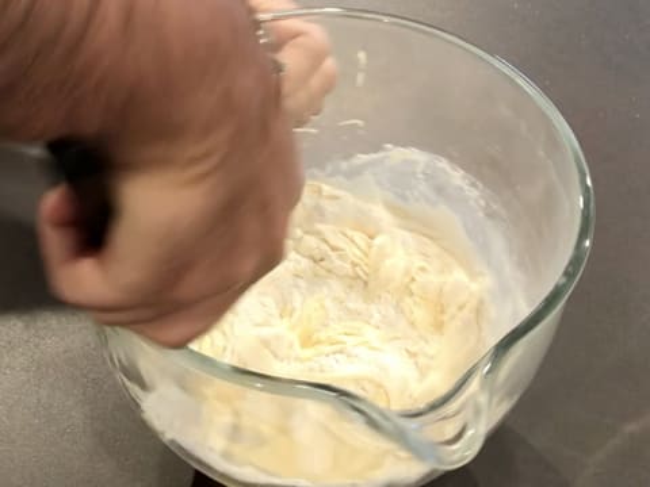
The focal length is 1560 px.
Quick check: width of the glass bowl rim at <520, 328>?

Approximately 0.178 m.

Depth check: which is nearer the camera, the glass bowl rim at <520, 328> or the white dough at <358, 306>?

It's the glass bowl rim.

